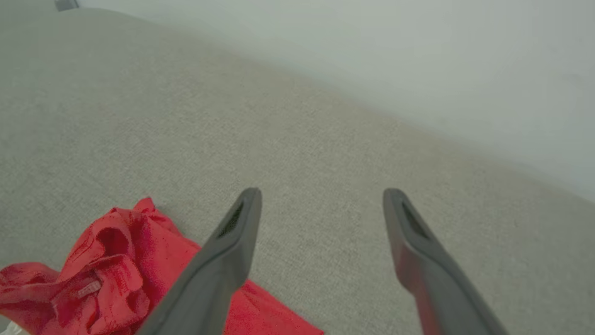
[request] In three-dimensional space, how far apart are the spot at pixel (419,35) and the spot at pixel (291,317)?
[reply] About 492 millimeters.
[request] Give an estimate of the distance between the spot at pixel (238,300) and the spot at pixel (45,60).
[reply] About 488 millimeters.
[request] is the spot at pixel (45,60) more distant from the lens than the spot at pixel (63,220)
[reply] Yes.
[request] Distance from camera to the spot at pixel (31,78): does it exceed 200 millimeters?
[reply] Yes.
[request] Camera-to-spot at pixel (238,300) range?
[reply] About 255 millimeters.
